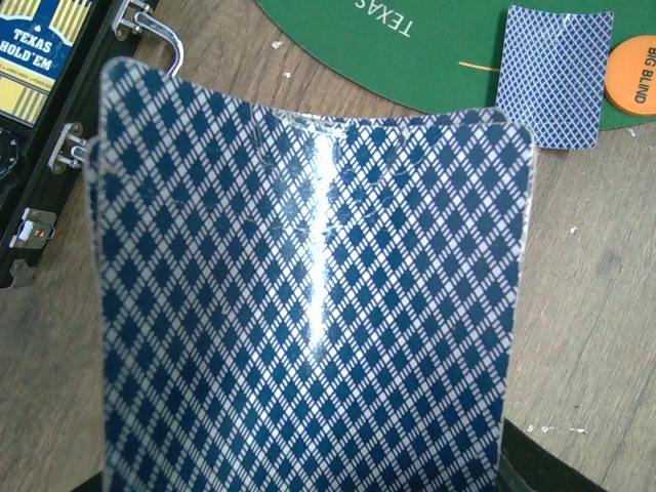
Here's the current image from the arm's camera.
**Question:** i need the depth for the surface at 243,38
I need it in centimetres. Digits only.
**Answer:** 27.0

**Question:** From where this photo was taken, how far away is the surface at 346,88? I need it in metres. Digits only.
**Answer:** 0.260

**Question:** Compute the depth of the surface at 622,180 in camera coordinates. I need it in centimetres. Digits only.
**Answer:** 24.1

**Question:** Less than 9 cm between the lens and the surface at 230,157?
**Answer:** Yes.

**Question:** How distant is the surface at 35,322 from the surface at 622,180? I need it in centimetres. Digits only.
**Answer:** 39.3

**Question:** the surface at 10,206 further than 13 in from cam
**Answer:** No.

